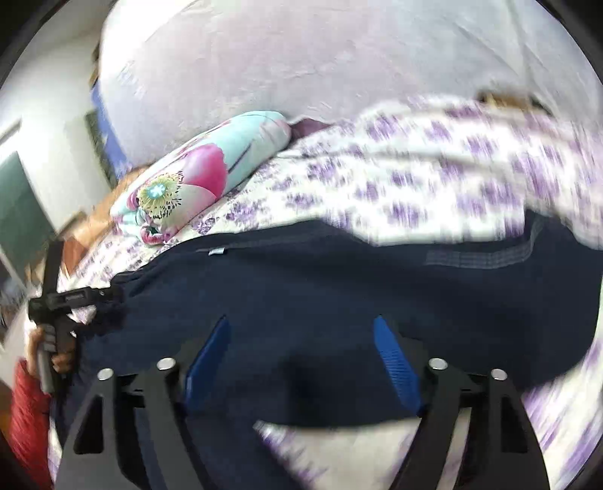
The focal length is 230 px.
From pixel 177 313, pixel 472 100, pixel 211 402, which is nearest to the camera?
pixel 211 402

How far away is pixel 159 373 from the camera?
0.216 ft

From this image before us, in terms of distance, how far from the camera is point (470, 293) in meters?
0.159

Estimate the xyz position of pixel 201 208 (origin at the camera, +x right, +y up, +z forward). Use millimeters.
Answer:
(-180, 84, 381)

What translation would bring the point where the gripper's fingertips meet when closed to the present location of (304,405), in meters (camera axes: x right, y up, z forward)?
(0.000, -0.065, 0.006)

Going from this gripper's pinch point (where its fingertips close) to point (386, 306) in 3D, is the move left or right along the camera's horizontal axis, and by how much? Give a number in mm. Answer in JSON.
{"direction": "right", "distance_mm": 65}

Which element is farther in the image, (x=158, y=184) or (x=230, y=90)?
(x=230, y=90)

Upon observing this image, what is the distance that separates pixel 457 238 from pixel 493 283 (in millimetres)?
77

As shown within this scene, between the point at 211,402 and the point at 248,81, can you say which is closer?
the point at 211,402

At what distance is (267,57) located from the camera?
0.428m

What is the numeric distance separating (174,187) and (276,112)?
0.362 meters

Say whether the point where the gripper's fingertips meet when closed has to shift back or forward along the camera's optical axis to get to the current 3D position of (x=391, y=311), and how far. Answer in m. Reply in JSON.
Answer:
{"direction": "forward", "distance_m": 0.042}

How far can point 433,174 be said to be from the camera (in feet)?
0.996

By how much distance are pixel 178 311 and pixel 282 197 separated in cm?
25.9

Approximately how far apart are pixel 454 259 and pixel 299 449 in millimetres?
208

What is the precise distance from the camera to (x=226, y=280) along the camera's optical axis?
0.246 meters

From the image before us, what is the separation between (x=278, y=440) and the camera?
11.9 centimetres

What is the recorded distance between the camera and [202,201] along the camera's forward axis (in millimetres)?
380

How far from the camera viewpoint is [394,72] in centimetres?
33.8

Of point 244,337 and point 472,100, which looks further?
point 472,100

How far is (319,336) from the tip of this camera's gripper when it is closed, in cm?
4.5

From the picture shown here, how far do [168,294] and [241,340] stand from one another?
0.130m

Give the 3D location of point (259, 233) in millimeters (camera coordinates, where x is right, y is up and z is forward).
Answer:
(-54, 27, 286)

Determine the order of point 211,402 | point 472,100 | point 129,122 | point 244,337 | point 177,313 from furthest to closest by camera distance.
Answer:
1. point 129,122
2. point 472,100
3. point 177,313
4. point 244,337
5. point 211,402

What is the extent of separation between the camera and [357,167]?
0.390 metres

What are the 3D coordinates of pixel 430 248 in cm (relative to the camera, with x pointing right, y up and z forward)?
(12.7, 0.8, 20.6)

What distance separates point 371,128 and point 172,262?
0.424 m
